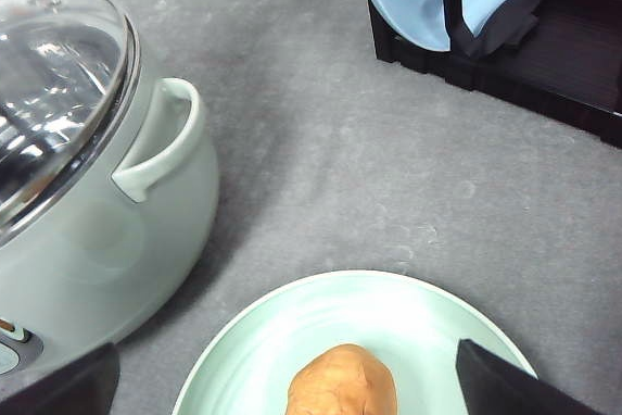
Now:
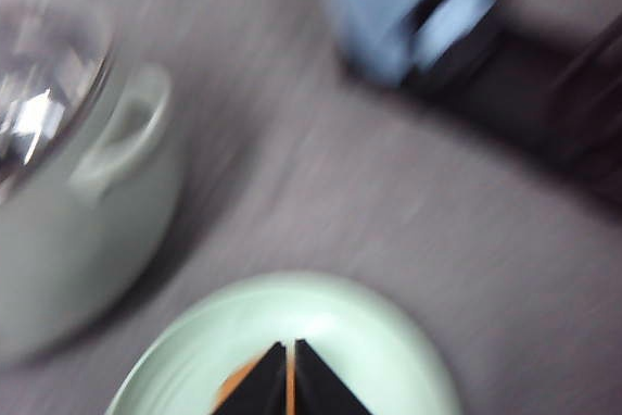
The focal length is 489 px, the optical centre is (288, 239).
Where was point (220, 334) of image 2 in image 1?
[275, 331]
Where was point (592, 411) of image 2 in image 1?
out of view
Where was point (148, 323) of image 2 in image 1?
[198, 323]
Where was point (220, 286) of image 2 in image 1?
[270, 281]
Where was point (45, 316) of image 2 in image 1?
[95, 323]
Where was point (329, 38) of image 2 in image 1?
[361, 13]
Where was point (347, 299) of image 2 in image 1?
[410, 288]
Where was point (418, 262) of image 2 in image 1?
[482, 243]
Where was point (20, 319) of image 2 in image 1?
[71, 328]
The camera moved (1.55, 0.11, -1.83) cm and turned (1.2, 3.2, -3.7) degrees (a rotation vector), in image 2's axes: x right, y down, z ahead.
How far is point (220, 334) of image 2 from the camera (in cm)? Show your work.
Same point in image 1: (275, 331)
Lens distortion: small
With the camera's turn undone = (275, 331) rotated by (-1.2, -3.2, 3.7) degrees = (241, 340)
Shift in x = 241 - 220 = 21 px
Pixels from centre = 241 - 288 = -47 px
Depth = (focal length * move right - pixels from centre * move ahead) / shift = (489 * 1.55 - (-47) * (-1.83)) / 21 = (757.95 - 86.01) / 21 = 671.94 / 21 = 32.0 cm
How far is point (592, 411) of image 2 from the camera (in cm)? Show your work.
Same point in image 1: out of view, so can't triangulate
Depth by eye: about 26.8 cm
